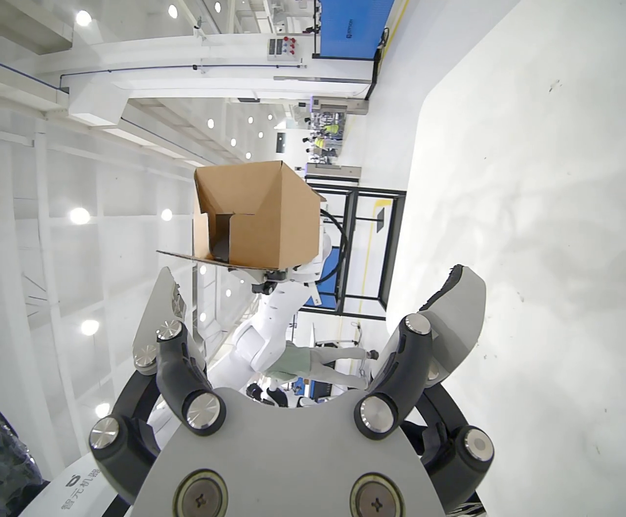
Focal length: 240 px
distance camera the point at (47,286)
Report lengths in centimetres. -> 273.3
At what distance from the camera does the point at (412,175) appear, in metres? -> 0.554
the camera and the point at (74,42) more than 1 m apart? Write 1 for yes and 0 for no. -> 1
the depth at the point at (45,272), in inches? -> 106.4
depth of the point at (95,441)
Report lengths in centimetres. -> 6.3
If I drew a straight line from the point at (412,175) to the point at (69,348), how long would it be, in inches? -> 166.0
